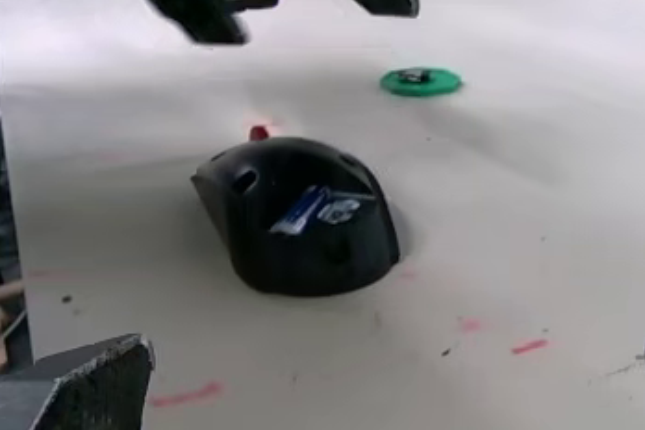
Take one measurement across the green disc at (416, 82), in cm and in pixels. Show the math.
True size ~ 5.1 cm
Opposite edges: (380, 82), (462, 82)
Size in the image = 462 - 380 = 82 px
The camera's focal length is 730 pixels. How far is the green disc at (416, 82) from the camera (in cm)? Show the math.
Distance from the camera = focal length * true size / size in the image = 730 * 5.1 / 82 = 45.4 cm
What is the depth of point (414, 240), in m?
0.297
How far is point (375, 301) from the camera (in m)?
0.261
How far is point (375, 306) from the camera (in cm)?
25.8
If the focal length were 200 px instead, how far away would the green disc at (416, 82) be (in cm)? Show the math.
Distance from the camera = focal length * true size / size in the image = 200 * 5.1 / 82 = 12.4 cm
